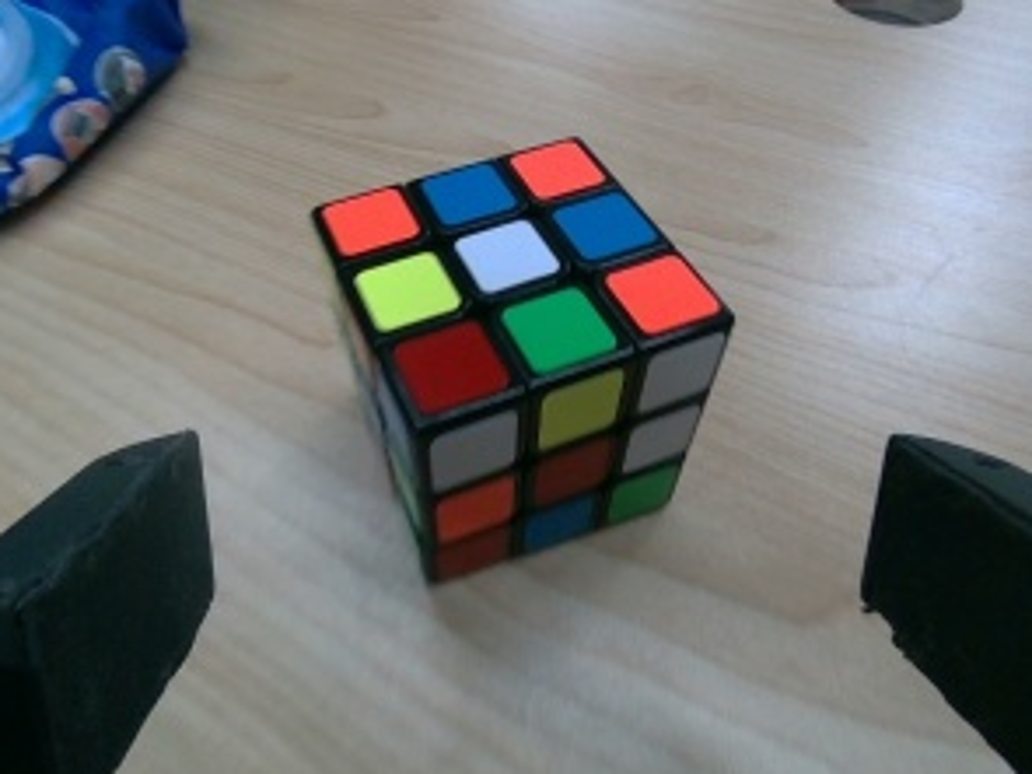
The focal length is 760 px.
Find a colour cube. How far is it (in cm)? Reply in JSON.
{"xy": [533, 323], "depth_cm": 12.1}
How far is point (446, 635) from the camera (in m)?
0.149
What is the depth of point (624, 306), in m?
0.122
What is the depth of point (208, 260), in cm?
21.4
